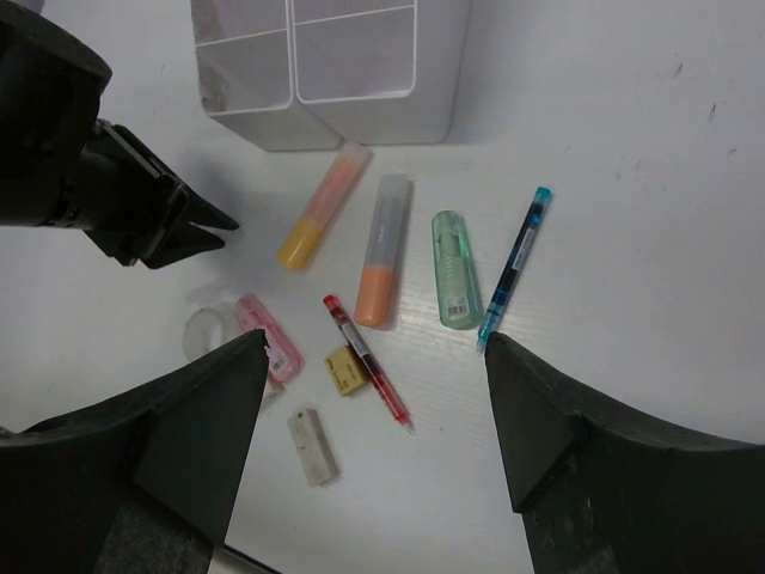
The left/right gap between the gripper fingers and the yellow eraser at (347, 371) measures 2.8 centimeters to the left.
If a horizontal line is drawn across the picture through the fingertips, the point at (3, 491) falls below it.
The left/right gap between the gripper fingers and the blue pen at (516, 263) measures 8.7 centimeters to the right.
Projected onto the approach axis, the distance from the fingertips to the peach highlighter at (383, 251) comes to 16.0 centimeters.
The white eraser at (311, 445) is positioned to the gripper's left.
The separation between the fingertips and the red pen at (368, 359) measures 20.0 centimeters.
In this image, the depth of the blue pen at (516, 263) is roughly 31.3 centimeters.
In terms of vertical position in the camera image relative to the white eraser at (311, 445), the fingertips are further up.
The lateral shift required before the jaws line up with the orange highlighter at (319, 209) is 5.5 centimeters to the left.
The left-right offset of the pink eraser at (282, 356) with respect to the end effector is 8.2 centimeters to the left.
